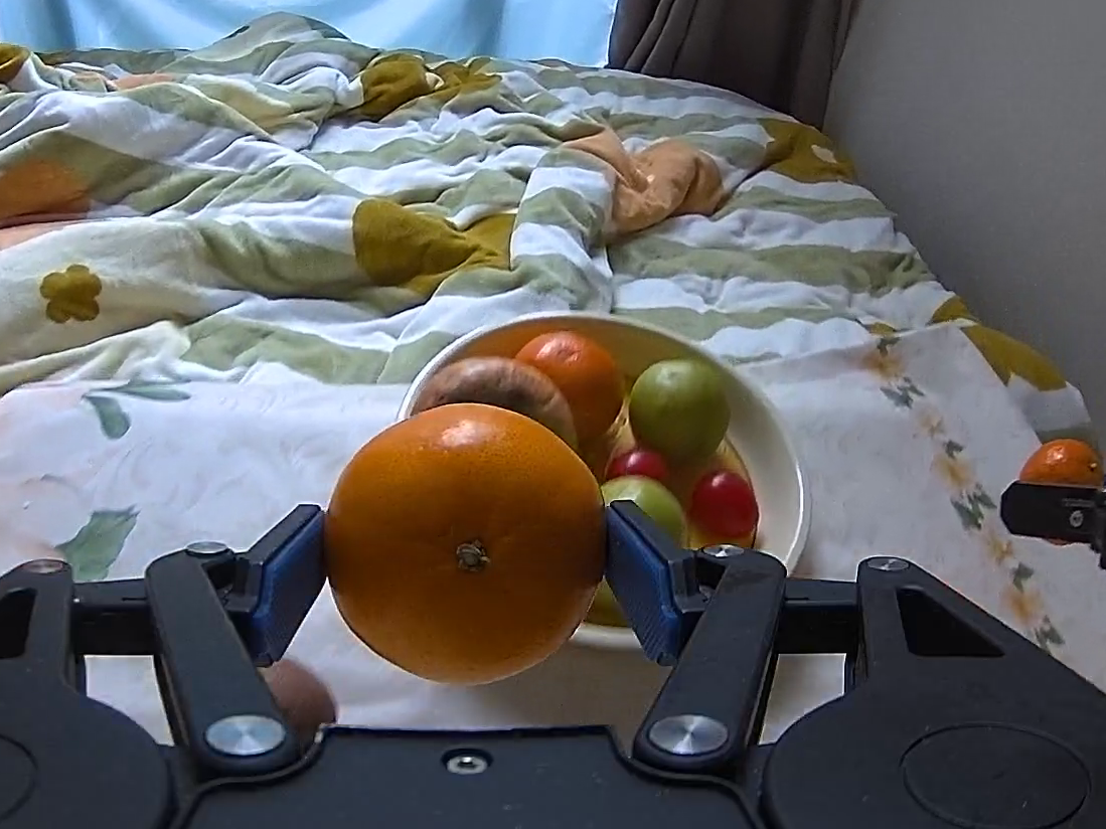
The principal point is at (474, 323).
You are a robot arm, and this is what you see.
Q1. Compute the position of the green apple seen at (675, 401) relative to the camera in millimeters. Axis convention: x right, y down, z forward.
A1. (98, 25, 348)

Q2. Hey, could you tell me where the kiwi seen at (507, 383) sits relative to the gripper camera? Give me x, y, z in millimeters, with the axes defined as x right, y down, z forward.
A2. (16, 14, 304)

